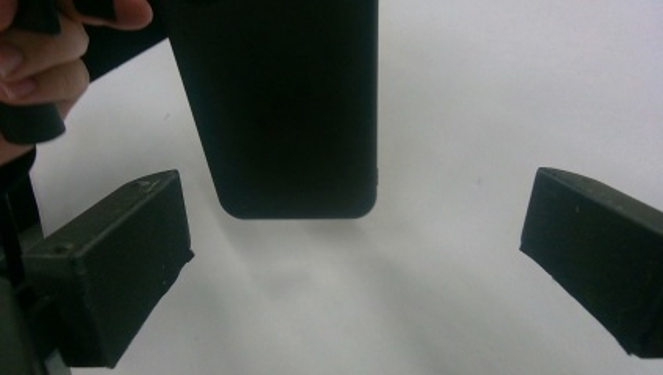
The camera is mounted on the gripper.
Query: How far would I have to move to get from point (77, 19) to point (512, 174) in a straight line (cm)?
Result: 23.2
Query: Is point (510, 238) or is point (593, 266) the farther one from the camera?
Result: point (510, 238)
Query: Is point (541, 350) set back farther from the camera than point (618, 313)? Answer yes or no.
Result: yes
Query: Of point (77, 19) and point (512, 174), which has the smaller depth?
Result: point (77, 19)
